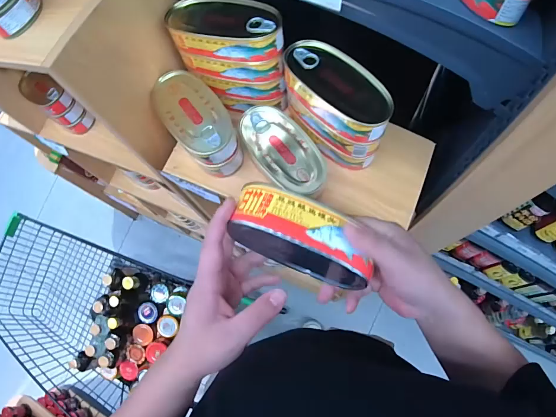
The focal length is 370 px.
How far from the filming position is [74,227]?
1.747 m

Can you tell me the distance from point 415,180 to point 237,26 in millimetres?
308

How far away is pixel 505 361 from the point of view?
31.3 cm

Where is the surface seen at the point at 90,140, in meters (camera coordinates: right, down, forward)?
(-0.369, -0.146, 0.652)

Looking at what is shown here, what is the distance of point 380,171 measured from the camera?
490 mm

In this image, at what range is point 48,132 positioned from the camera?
672mm

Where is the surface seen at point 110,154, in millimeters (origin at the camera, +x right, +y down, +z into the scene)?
(-320, -112, 647)

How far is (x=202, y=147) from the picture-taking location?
17.22 inches

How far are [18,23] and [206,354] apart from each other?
1.320 ft

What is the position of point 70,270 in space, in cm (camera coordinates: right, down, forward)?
(-76.0, 20.9, 116.8)

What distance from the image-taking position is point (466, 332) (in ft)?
1.018

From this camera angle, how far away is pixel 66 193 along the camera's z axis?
1880mm

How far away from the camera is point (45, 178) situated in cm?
200.3

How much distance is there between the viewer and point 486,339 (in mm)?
309

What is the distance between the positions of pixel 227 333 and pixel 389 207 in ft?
0.964
